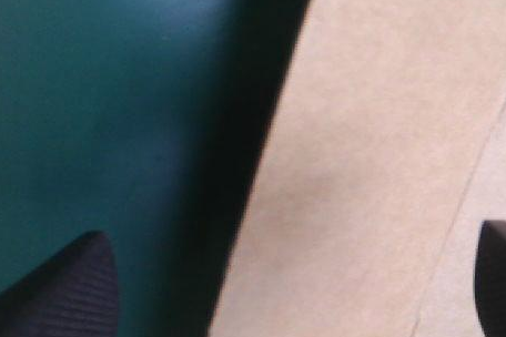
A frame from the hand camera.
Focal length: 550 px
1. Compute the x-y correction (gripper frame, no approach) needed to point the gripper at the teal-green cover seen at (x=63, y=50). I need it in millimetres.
You'd move 59 millimetres to the left and 39 millimetres up.
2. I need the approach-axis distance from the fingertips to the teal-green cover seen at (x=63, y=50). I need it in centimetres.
It's 3.7 centimetres.
